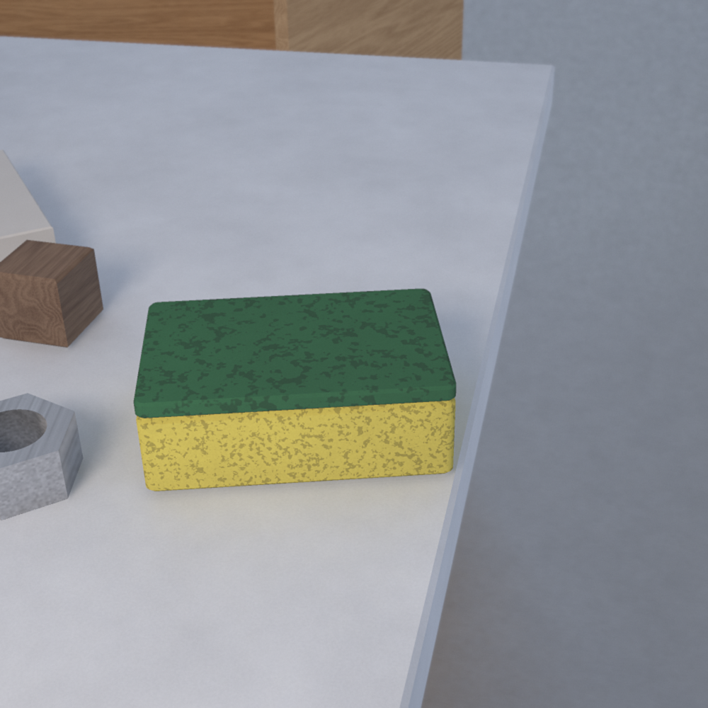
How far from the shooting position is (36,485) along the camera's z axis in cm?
36.1

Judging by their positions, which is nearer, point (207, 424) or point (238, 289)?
point (207, 424)

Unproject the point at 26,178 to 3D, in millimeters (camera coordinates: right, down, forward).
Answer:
(-179, -96, 604)

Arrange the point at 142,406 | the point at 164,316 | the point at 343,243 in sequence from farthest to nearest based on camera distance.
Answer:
the point at 343,243 > the point at 164,316 > the point at 142,406

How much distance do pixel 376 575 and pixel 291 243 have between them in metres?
0.230

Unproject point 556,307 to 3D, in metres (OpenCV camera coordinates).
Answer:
(0.419, -0.096, 2.285)

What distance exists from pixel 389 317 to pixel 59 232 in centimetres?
22.2

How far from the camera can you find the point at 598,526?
1707 mm

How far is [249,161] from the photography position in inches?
24.38

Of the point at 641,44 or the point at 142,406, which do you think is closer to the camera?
the point at 142,406

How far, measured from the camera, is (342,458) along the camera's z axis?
14.52 inches

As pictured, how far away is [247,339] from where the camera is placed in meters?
0.384

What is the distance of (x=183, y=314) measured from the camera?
1.311 feet

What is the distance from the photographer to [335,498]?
14.48 inches

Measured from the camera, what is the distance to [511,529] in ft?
5.590

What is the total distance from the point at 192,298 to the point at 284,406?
145 millimetres

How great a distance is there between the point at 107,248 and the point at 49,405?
0.163 metres
